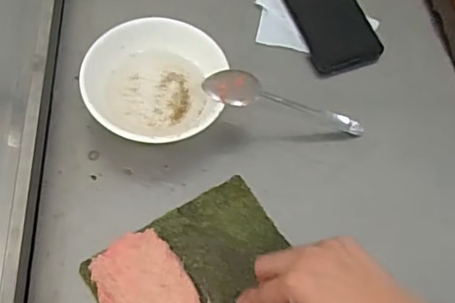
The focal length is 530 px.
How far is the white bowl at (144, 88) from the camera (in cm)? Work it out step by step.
Edges: (79, 68), (227, 68)
Real size ~ 14.9 cm
Size in pixels = 227 - 79 = 148 px
Distance = focal length * real size / size in pixels = 530 * 14.9 / 148 = 53.4 cm
